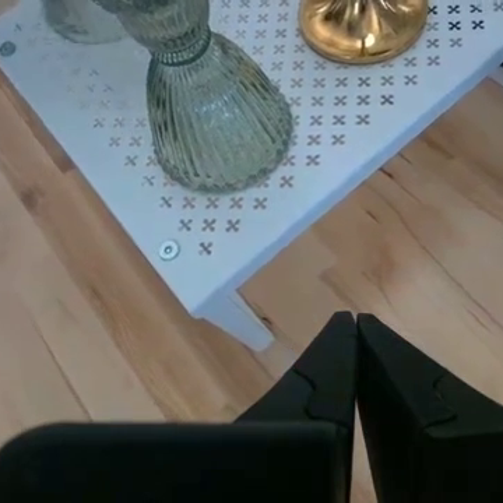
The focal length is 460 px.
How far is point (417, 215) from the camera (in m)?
0.366
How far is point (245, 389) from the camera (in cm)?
33.4
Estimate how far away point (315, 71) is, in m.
0.231
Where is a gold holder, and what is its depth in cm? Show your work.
Location: (359, 32)
Opposite edges: (302, 32), (421, 32)
Size in pixels = 421 - 302 = 119 px
Real size: about 6.0 cm
Depth = focal length * real size / size in pixels = 460 * 6.0 / 119 = 23.2 cm
